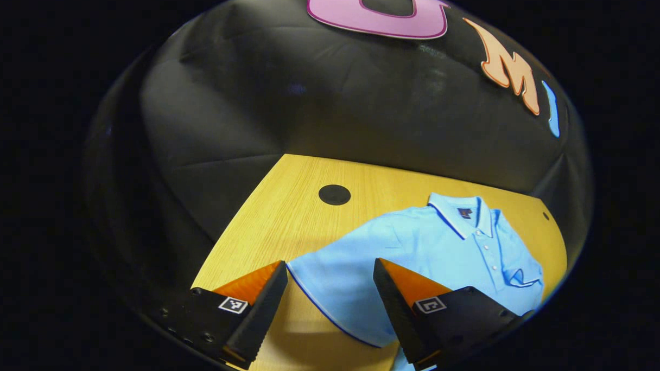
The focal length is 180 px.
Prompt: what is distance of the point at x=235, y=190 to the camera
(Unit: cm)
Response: 36.3 centimeters

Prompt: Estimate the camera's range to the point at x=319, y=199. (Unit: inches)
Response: 9.0 inches

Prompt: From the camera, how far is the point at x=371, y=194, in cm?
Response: 24.9 centimeters

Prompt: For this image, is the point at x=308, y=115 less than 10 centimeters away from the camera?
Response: no

